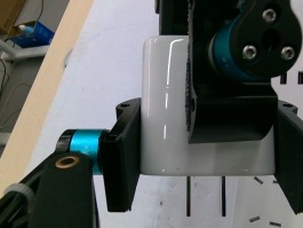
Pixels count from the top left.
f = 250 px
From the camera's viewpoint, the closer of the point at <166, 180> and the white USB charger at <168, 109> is the white USB charger at <168, 109>.
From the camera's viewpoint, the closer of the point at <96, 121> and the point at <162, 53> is the point at <162, 53>.
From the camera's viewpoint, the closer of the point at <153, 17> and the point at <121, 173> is the point at <121, 173>.
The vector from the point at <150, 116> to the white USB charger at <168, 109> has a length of 0.7 centimetres.
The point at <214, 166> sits 9.2 centimetres from the camera.
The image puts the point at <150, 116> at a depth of 9.5 centimetres.
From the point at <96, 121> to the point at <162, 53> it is 24.6 centimetres.
